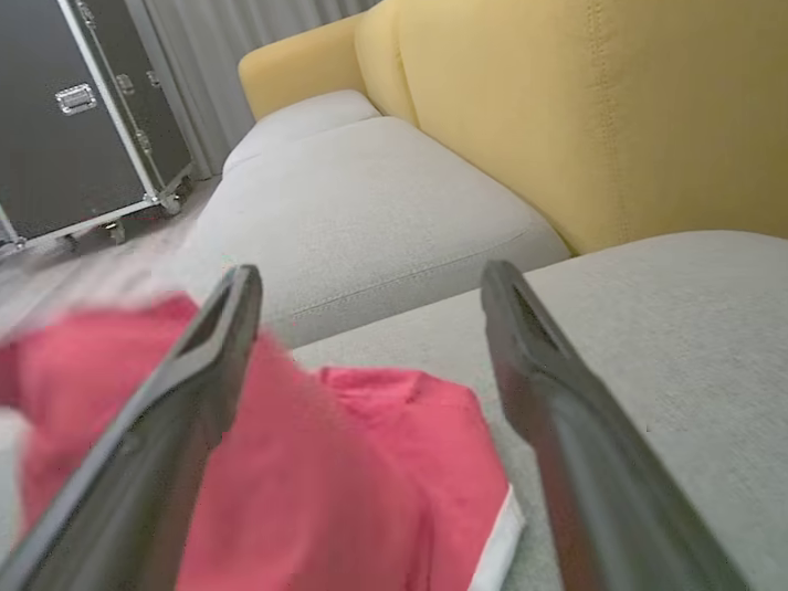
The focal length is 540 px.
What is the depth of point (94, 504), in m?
0.062
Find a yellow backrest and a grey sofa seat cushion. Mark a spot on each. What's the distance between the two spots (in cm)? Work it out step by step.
Yellow backrest: pixel (631, 42), depth: about 49.9 cm
Grey sofa seat cushion: pixel (366, 217), depth: about 71.9 cm
Offset in the image plane: about 28.8 cm
Depth offset = 71.9 - 49.9 = 22.0 cm
Total distance = sqrt(offset in the image plane^2 + depth offset^2) = sqrt(28.8^2 + 22.0^2) = 36.2 cm
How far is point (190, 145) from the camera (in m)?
3.516
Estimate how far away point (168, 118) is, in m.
3.191
